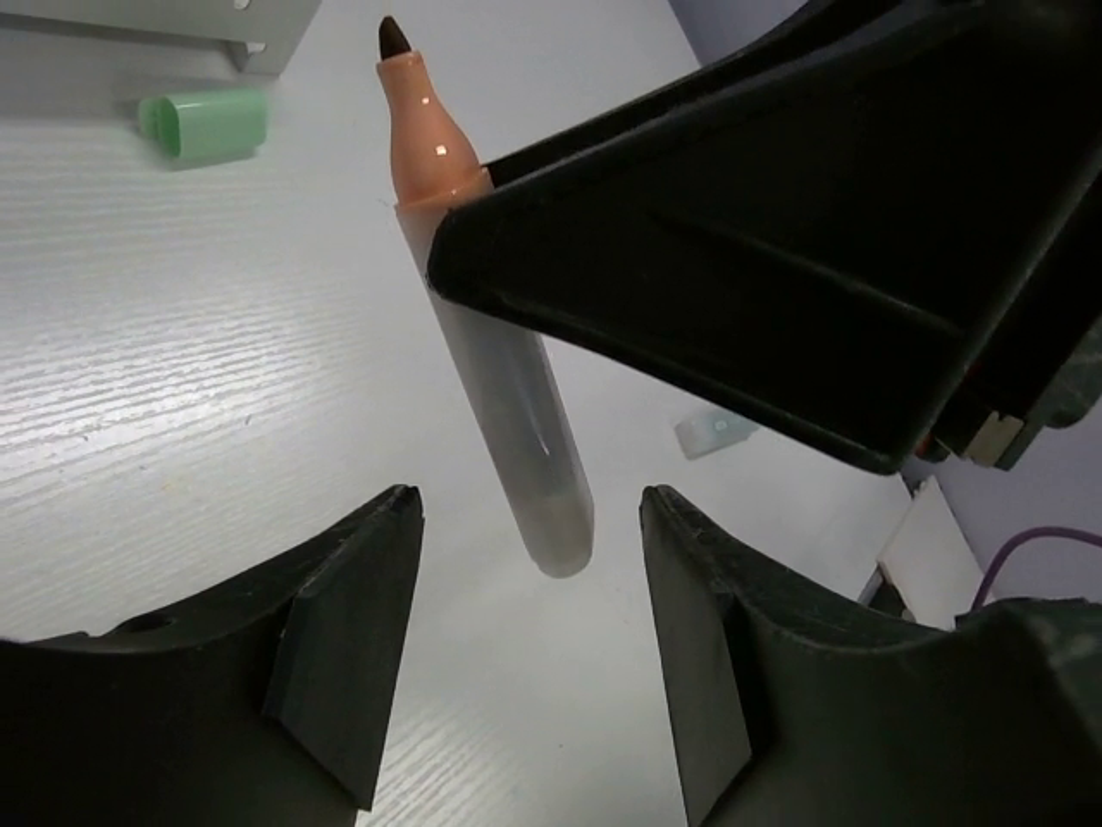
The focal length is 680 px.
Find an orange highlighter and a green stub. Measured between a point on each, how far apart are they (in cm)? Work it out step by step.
Orange highlighter: at (503, 366), depth ≈ 10.9 cm
Green stub: at (197, 124), depth ≈ 24.8 cm
Gap across the image ≈ 16.1 cm
Depth gap = 24.8 − 10.9 = 13.9 cm
Total distance = √(gap across the image² + depth gap²) = √(16.1² + 13.9²) = 21.3 cm
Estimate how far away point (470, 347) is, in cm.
10.8
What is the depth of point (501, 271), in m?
0.100
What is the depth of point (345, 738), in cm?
10.1
